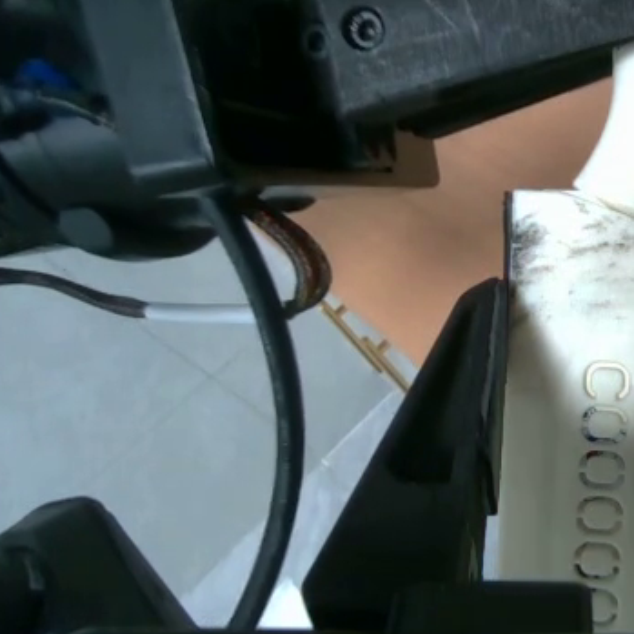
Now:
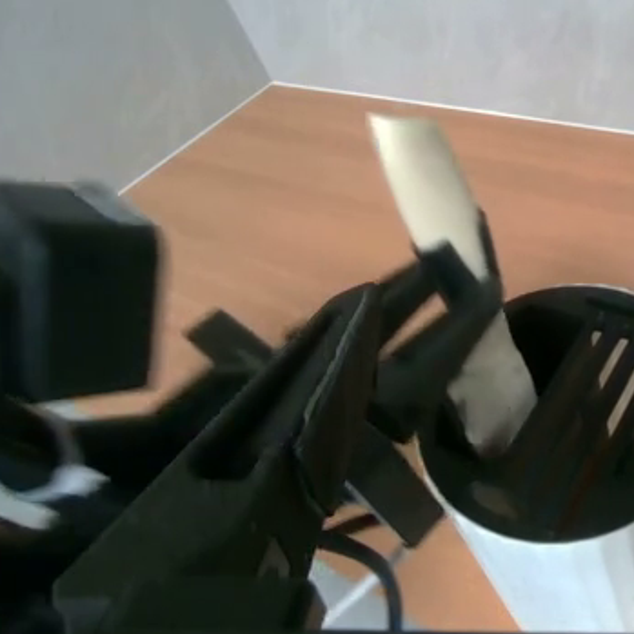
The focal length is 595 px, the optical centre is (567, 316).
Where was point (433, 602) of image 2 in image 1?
hidden
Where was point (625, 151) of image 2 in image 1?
out of view
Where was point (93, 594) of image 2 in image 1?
on the gripper
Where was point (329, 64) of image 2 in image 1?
out of view
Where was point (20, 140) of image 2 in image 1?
out of view
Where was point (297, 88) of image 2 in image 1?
out of view
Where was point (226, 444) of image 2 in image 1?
on the gripper
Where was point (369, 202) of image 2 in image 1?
hidden
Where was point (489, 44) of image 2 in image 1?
out of view
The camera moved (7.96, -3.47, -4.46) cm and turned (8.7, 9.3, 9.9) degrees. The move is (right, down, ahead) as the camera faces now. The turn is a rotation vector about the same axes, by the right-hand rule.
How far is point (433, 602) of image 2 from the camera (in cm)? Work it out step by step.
In image 1: hidden, so can't triangulate
Depth by eye: about 42.3 cm
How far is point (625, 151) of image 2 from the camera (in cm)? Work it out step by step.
In image 1: out of view, so can't triangulate
Depth by eye: about 77.8 cm
